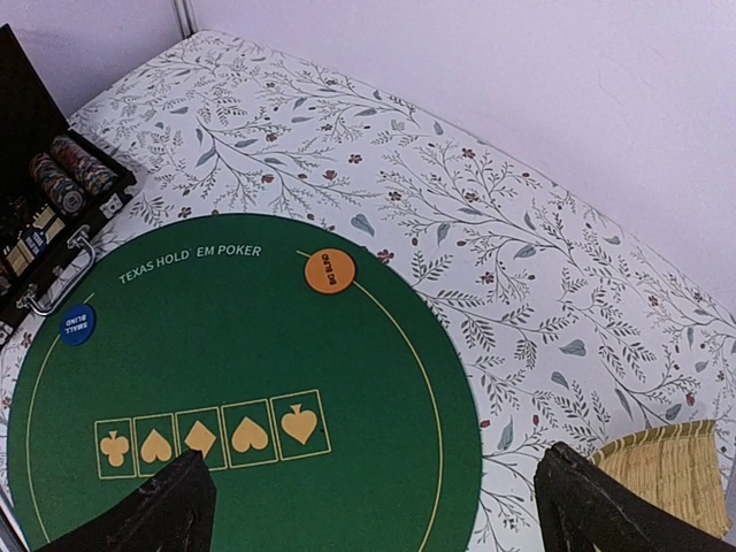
Measured against the claw, the orange disc at x=330, y=267 lies left.
